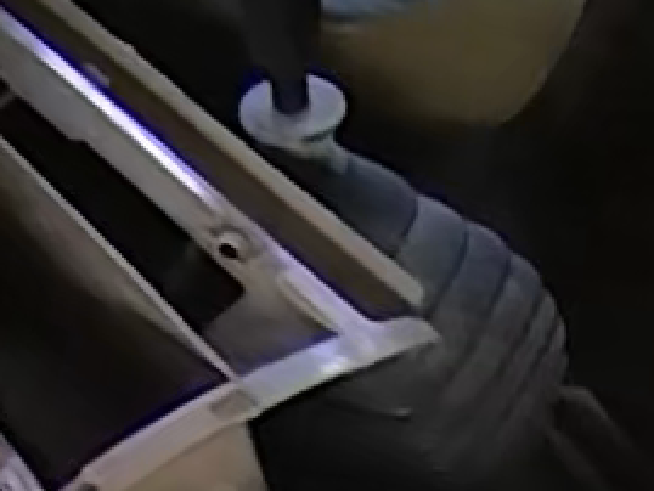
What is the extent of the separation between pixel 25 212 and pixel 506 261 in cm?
22.4

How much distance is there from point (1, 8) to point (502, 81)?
10.56 inches

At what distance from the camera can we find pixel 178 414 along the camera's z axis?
481 millimetres

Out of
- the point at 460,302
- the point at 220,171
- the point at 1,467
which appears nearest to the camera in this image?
the point at 1,467

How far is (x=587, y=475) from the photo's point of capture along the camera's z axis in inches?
28.58

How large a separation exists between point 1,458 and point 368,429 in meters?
0.21

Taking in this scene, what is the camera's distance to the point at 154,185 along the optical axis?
1.904 feet

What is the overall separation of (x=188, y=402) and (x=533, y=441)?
27.3 centimetres

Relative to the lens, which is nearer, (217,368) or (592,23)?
(217,368)

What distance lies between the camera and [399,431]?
640 mm

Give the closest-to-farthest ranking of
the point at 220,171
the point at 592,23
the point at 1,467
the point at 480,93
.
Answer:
1. the point at 1,467
2. the point at 220,171
3. the point at 480,93
4. the point at 592,23

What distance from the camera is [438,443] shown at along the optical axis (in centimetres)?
63.9

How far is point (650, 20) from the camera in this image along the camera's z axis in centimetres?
122.3

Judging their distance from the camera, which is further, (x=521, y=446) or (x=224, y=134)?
(x=521, y=446)

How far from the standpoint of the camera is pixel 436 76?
76.0cm

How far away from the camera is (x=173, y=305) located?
0.51m

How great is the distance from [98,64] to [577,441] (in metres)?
0.29

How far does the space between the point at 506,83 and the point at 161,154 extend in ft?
0.81

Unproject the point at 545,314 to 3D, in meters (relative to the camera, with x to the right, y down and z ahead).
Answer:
(0.097, 0.031, 0.670)

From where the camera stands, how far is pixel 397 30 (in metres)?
0.72

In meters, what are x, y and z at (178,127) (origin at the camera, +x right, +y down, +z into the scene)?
(-0.061, -0.048, 0.607)

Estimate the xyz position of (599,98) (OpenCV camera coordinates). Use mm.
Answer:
(242, -131, 1332)

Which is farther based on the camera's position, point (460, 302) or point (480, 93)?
point (480, 93)
